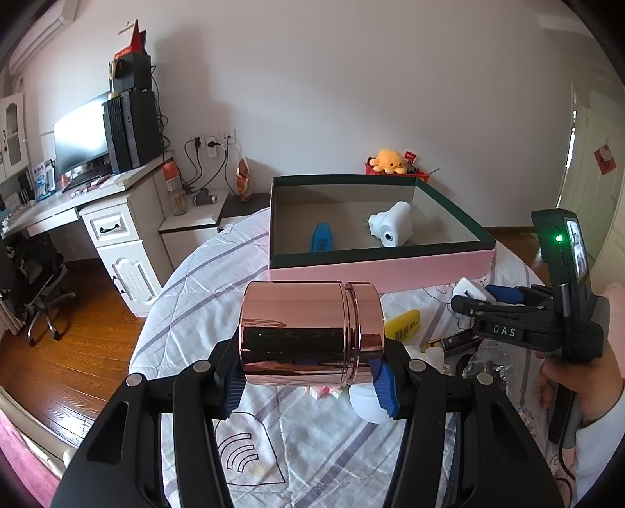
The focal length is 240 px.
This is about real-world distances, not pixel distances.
point-to-point distance the spot at pixel [225, 429]–the spot at pixel [272, 335]: 0.117 m
point-to-point distance the spot at pixel [380, 231]–the spot at pixel [408, 272]: 0.078 m
point-to-point distance the spot at pixel [363, 143]–the spot at pixel [341, 444]: 1.384 m
front-most of the spot at pixel [271, 115], the spot at pixel [272, 335]: the spot at pixel [272, 335]
sensor-to-spot at pixel [408, 272] distance: 0.238 m
sensor-to-spot at pixel [341, 444] distance: 0.127 m
depth of the spot at pixel [380, 231]: 0.298 m
